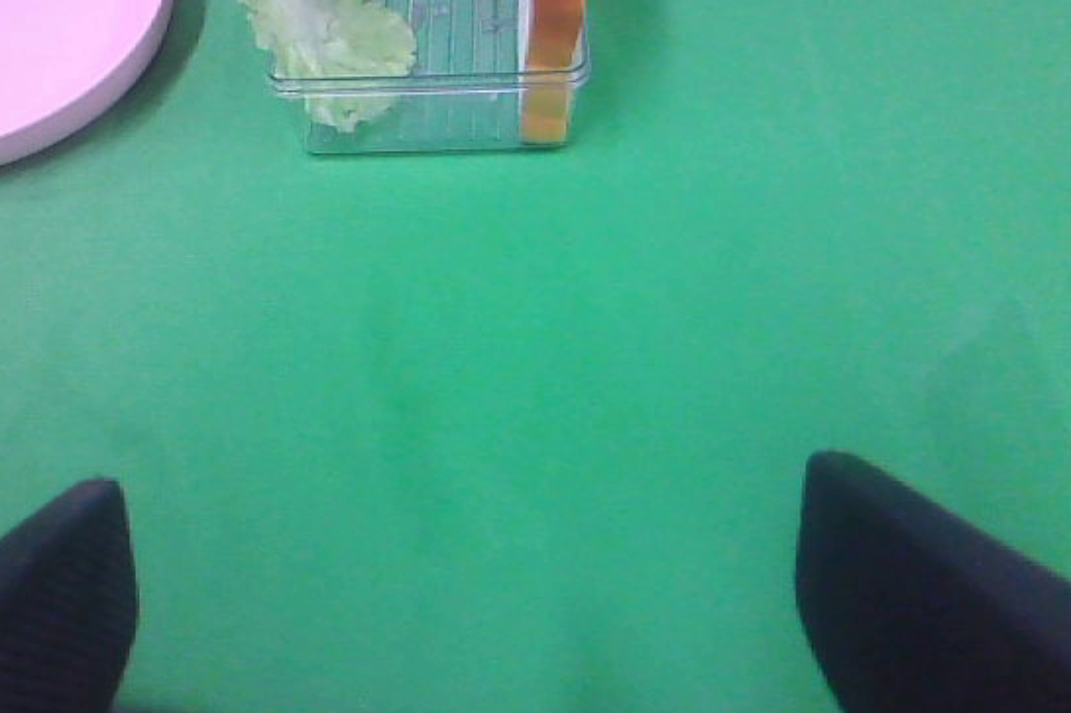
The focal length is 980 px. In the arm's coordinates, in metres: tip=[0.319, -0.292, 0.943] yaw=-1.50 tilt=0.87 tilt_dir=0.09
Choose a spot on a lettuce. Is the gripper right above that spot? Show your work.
Lettuce: pixel (317, 16)
Spot straight below the gripper: (448, 710)
Offset right in the image ≈ -0.057 m
Offset up in the image ≈ 0.289 m
Image right, in the arm's axes = (cos(yaw), sin(yaw)) = (cos(-1.50), sin(-1.50)) = (0.071, -0.997)
Image up, in the arm's axes = (-sin(yaw), cos(yaw)) = (0.997, 0.071)
Move = offset right · image right + offset up · image up = -0.057 · (0.071, -0.997) + 0.289 · (0.997, 0.071) = (0.284, 0.077) m
New position = tip + move = (0.319, -0.292) + (0.284, 0.077) = (0.603, -0.215) m
Length of the move = √(0.284² + 0.077²) = 0.294 m
Lined up (within 0.02 m)? 0.294 ≥ 0.02, so no
